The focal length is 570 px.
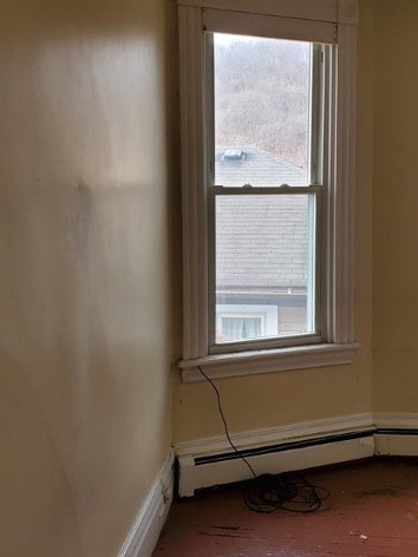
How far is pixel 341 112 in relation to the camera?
8.27 feet

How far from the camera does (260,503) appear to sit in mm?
2536

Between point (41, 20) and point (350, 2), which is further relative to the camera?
point (350, 2)

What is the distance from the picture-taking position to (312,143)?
2.57 meters

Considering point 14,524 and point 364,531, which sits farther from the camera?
point 364,531

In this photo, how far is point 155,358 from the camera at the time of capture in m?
2.26

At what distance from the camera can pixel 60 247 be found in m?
1.37

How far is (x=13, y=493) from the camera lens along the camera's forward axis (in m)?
1.20

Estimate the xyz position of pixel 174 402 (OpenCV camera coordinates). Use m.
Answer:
(-0.15, 0.53, 2.57)

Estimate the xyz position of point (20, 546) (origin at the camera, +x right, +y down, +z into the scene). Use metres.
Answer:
(-0.38, 0.54, 1.24)

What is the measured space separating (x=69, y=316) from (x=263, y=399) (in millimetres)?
1448

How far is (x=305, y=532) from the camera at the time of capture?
7.62 ft

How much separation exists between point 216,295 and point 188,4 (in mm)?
1240

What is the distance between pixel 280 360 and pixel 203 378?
0.36 m

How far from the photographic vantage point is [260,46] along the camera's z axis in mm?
2424

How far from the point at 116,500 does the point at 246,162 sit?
4.68 ft

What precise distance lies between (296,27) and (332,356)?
1.52 metres

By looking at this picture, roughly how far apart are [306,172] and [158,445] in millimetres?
1330

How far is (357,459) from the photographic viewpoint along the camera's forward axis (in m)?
2.85

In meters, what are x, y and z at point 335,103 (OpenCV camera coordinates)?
(0.58, -0.79, 2.51)
